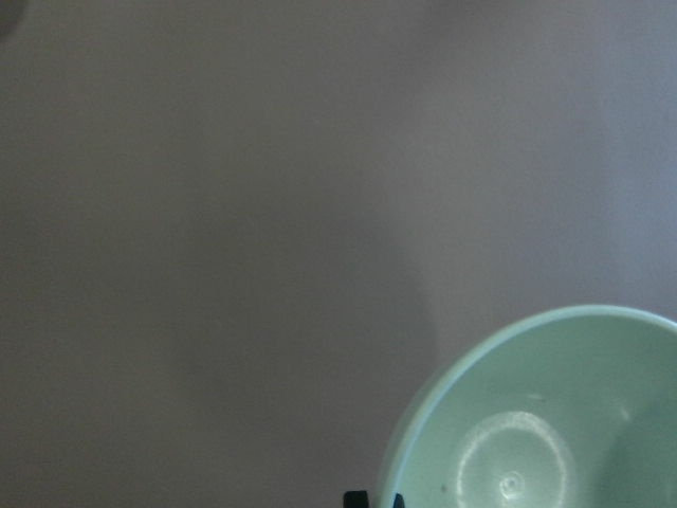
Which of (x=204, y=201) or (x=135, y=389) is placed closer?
(x=135, y=389)

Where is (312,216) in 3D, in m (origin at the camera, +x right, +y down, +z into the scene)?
(-0.015, -0.023, 0.277)

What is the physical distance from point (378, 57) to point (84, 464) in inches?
10.77

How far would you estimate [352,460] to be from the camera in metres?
0.257

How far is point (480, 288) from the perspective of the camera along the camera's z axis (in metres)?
0.288

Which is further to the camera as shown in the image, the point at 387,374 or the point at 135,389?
the point at 387,374

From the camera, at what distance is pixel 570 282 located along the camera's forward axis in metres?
0.299

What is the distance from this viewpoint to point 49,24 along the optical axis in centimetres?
26.8

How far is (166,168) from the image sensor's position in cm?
26.6

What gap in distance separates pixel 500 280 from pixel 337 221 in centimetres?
10.3

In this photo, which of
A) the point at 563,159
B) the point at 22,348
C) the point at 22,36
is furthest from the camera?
the point at 563,159

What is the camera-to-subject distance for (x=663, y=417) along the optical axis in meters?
0.188

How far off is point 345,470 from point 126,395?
117mm

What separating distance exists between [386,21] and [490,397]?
23.3 centimetres

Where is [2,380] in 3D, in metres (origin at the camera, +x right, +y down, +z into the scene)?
(-0.161, 0.059, 0.234)

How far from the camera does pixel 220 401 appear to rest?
25.1 cm

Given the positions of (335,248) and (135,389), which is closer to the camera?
(135,389)

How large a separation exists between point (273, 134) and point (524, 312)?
179mm

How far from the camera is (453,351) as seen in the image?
278 millimetres

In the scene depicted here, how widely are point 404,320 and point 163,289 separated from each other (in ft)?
0.429

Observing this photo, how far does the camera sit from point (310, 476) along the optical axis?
0.252m

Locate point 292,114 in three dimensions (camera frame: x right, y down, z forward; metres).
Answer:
(-0.027, -0.082, 0.285)

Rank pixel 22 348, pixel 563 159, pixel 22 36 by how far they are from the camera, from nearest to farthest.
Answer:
pixel 22 348
pixel 22 36
pixel 563 159
